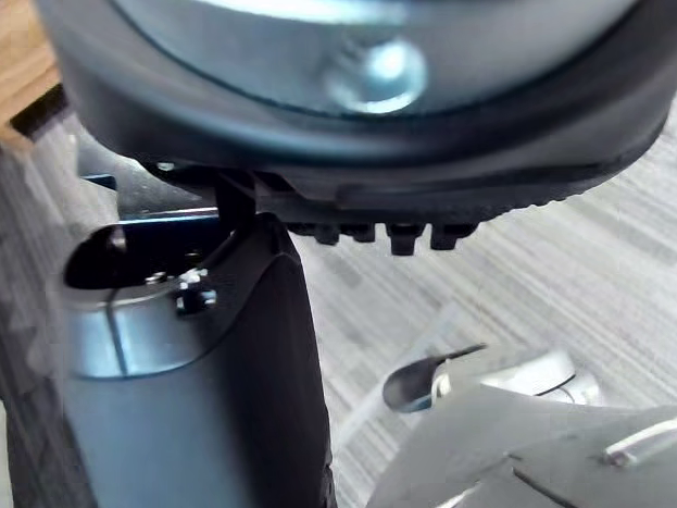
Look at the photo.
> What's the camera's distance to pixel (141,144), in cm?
5.5 cm
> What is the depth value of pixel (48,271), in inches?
31.0 in
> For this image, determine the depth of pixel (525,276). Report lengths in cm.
57.5 cm
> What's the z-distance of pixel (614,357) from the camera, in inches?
20.4 in
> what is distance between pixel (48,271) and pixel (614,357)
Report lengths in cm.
117.2 cm
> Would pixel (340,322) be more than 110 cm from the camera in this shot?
no
